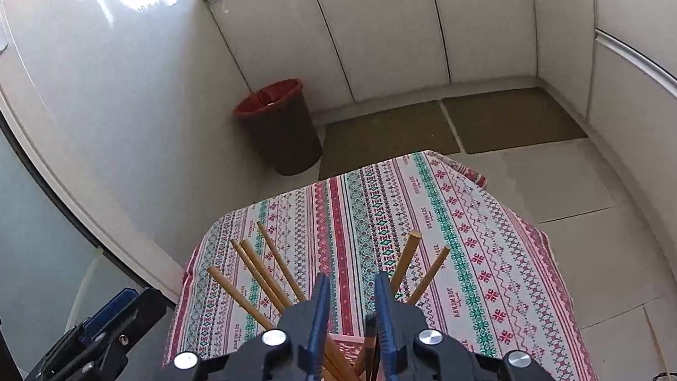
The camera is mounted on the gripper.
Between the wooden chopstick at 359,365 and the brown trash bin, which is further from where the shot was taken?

The brown trash bin.

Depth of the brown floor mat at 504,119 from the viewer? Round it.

93cm.

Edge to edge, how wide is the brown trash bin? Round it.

22cm.

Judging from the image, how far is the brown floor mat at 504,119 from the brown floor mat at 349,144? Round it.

60cm.

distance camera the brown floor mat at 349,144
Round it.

109cm.

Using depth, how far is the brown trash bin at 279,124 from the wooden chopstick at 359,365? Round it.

84cm.

